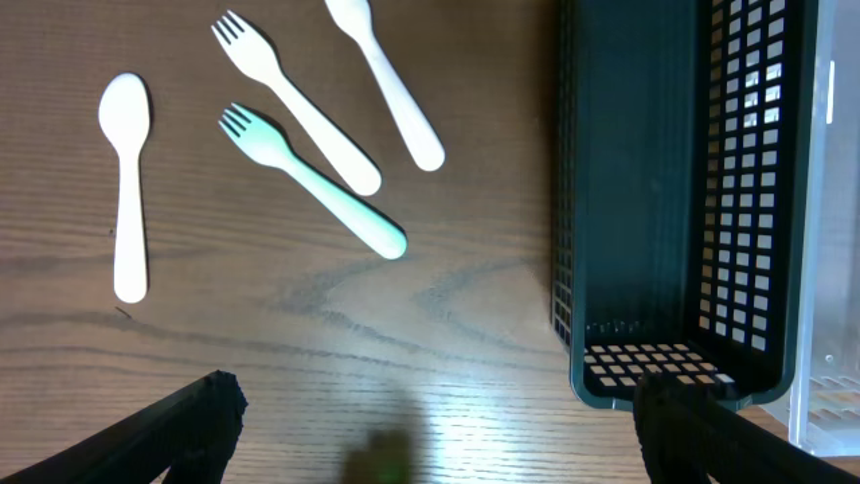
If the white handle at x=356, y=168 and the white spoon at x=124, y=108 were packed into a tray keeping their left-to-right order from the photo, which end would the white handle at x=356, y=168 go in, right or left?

right

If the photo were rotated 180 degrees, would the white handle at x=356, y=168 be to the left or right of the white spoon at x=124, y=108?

left

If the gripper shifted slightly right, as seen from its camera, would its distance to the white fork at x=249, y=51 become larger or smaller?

larger

